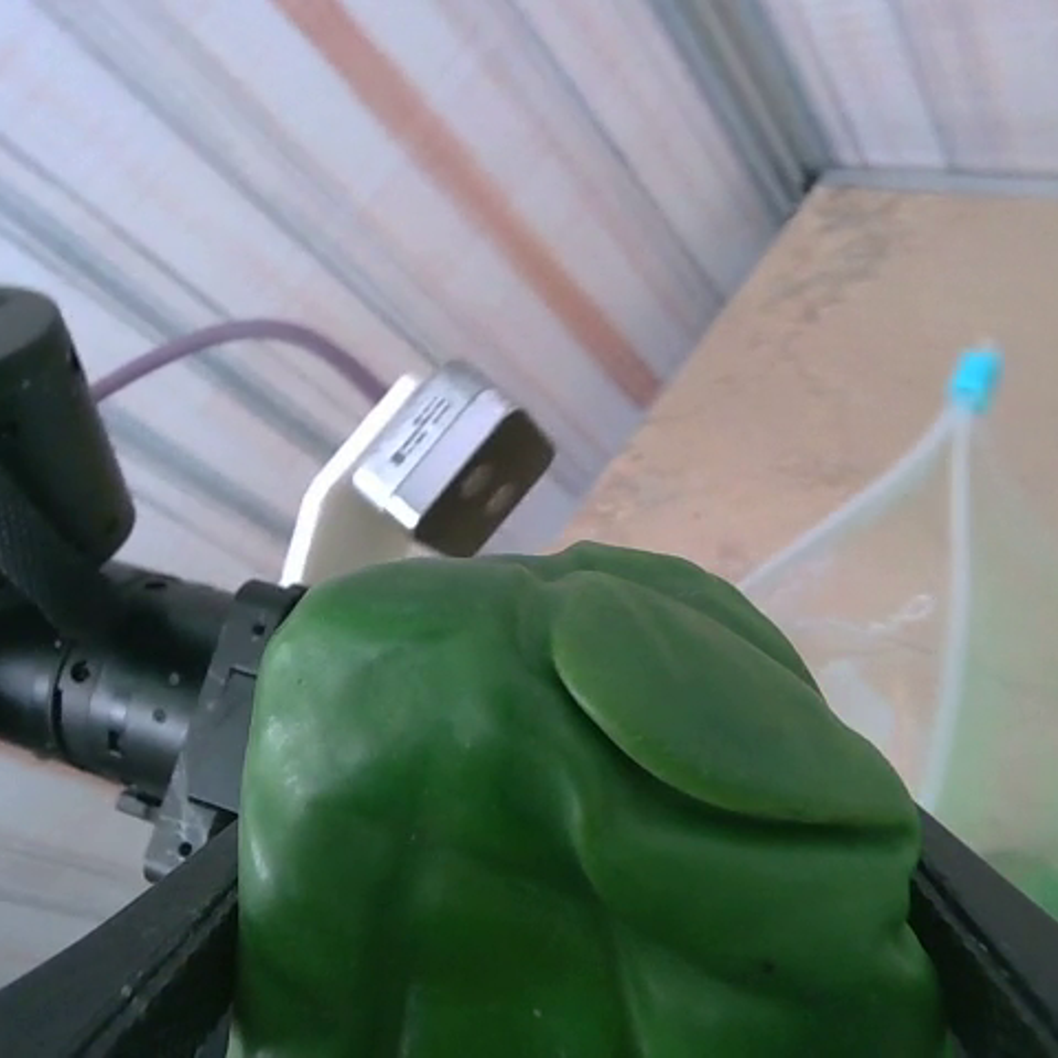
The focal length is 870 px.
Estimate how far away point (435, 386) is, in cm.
20.7
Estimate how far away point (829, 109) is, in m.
0.75
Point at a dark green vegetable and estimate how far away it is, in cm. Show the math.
Pixel: (565, 814)
Endpoints: (243, 801), (909, 801)
Apparent span = 909 − 243 = 666 px
Actual span ≈ 5.8 cm
Depth = focal length × actual span / apparent span = 870 × 5.8 / 666 = 7.6 cm
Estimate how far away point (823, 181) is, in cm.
78.9
